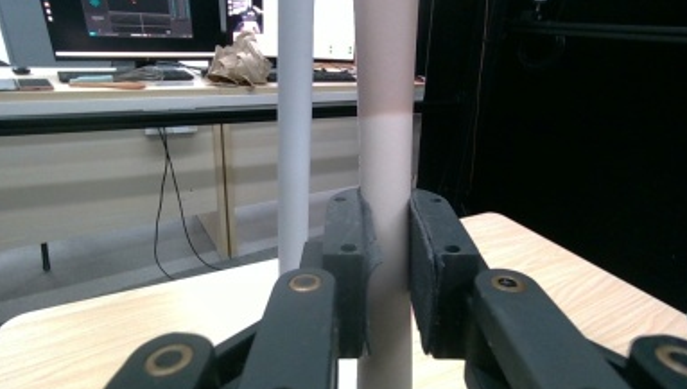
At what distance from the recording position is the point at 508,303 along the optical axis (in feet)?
0.213

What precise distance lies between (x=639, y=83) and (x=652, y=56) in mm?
76

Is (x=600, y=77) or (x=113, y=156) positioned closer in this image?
(x=600, y=77)

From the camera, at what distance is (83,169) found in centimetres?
131.2

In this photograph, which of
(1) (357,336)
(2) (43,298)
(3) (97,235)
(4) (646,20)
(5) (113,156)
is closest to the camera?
(1) (357,336)

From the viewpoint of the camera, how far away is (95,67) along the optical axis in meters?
1.541

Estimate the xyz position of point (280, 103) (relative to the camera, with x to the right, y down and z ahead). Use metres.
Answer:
(-0.035, -0.051, 0.219)

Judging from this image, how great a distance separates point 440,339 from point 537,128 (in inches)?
61.25

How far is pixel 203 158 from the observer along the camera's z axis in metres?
1.492

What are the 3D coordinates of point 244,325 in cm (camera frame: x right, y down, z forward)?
(-12.0, 16.0, 47.4)

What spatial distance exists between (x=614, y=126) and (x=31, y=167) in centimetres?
184.9

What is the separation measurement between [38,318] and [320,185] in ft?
4.663

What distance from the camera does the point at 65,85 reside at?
1281 millimetres

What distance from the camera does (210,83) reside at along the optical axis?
1519 millimetres

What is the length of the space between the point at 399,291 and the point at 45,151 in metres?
1.499

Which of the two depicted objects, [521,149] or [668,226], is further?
[521,149]

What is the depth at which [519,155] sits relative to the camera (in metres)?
1.517

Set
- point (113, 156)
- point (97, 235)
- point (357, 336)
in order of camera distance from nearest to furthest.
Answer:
point (357, 336) → point (113, 156) → point (97, 235)

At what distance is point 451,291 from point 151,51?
5.944 feet

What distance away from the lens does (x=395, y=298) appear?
0.330 ft

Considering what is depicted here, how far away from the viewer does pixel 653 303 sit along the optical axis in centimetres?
55.3

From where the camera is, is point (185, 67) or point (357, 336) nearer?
point (357, 336)

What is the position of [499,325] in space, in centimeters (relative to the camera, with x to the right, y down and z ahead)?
(2.5, 2.1, 6.1)
